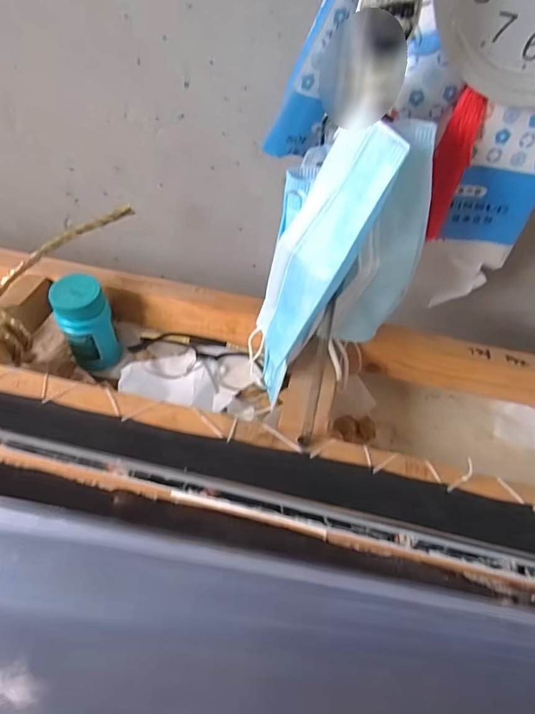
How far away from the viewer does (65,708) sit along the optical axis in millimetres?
318

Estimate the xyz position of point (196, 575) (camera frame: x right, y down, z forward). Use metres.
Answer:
(-0.057, 0.176, 0.380)

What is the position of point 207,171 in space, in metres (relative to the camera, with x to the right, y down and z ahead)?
(-0.060, -0.186, 0.474)

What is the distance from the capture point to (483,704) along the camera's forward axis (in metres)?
0.303

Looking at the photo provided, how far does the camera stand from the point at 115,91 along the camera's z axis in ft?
1.384

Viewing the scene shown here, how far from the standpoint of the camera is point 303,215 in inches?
11.57

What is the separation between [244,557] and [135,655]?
0.341ft

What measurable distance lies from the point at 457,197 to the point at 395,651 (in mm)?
340

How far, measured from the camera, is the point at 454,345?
0.429 metres

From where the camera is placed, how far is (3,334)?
399 mm

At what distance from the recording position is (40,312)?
446mm

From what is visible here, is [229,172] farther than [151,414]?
Yes

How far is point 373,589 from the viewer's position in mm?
366

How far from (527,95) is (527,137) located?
2.7 cm

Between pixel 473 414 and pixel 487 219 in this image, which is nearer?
pixel 487 219

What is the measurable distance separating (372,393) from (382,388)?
0.63 inches

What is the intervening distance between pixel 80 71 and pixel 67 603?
43.3cm

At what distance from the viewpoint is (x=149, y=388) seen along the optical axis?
436 millimetres

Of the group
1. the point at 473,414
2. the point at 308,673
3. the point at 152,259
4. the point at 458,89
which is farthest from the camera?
the point at 152,259

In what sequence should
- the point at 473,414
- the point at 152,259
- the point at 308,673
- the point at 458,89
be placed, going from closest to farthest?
the point at 458,89, the point at 308,673, the point at 473,414, the point at 152,259

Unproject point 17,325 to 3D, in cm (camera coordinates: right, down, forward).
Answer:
(-21.8, -2.8, 41.2)

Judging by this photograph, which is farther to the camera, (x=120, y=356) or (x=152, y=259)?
(x=152, y=259)

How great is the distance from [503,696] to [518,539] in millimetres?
96
